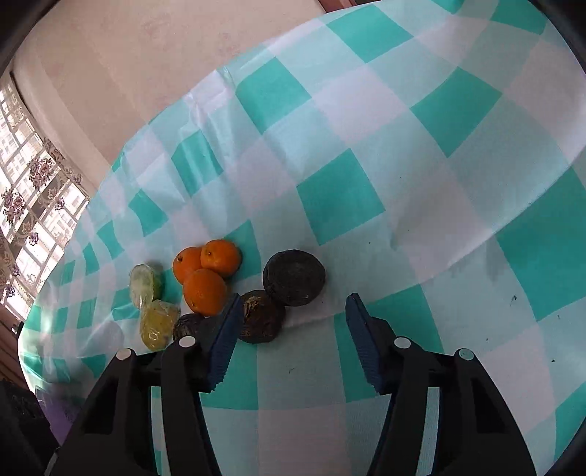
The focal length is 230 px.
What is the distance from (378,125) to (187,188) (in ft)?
0.668

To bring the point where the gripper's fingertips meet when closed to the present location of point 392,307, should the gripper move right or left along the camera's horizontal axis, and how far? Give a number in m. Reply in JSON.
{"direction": "right", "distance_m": 0.056}

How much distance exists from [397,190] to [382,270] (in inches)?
2.19

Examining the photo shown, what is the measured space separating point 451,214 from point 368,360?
0.087 meters

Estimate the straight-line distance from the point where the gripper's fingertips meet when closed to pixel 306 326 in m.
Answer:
0.022

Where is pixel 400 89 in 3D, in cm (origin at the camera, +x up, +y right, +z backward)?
(11.7, 8.1, -13.0)

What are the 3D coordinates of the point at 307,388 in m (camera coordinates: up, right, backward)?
(-0.085, 0.007, -0.112)

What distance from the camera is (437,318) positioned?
10.1cm

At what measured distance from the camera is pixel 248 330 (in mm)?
138

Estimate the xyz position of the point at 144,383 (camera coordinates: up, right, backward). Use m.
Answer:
(-0.053, -0.057, -0.058)

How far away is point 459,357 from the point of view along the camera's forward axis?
6.0 cm

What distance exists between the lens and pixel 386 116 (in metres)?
0.140

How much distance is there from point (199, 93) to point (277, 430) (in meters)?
0.297

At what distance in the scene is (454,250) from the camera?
103 millimetres

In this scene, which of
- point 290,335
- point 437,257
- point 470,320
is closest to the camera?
point 470,320

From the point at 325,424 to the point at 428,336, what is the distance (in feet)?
0.243

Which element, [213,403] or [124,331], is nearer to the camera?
[213,403]

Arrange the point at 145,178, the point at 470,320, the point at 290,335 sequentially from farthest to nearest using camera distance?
1. the point at 145,178
2. the point at 290,335
3. the point at 470,320

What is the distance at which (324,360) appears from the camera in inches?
4.69

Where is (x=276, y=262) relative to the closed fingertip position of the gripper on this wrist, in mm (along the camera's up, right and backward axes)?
(24, -13, -17)

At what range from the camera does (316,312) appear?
14.3 cm

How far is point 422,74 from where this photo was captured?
0.379 ft

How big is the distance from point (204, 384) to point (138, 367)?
28mm

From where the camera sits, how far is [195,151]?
21.0cm

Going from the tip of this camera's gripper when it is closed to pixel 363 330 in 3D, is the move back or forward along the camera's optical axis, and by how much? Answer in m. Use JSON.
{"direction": "back", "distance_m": 0.041}

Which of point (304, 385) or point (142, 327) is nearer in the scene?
point (304, 385)

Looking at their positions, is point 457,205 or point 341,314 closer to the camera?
point 457,205
